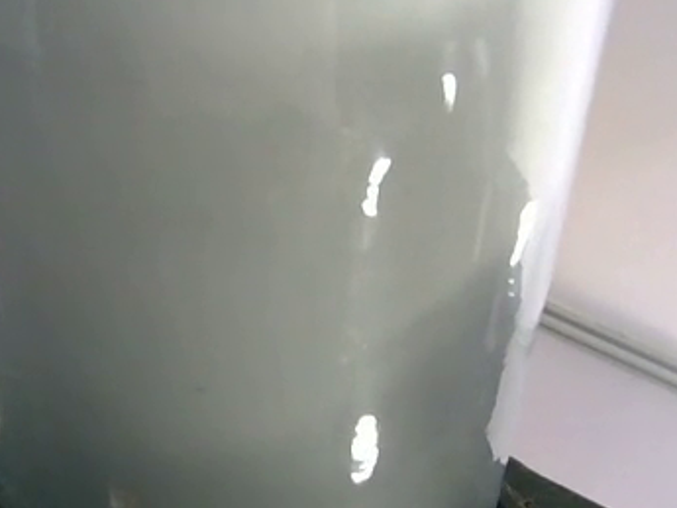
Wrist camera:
[INFO] range to point (603, 301): 989 millimetres
[INFO] Euclidean distance point (258, 163) to point (528, 42): 23 millimetres
[INFO] farther from viewpoint point (540, 416) vs point (436, 299): point (540, 416)
[INFO] distance between point (436, 299) and point (605, 406): 1014 millimetres
[INFO] spatial distance point (418, 507) to point (540, 416): 974 millimetres
[INFO] depth of point (605, 406): 1003 millimetres
[INFO] point (258, 163) distance from lens: 55 millimetres
[INFO] point (418, 507) camera distance: 76 millimetres
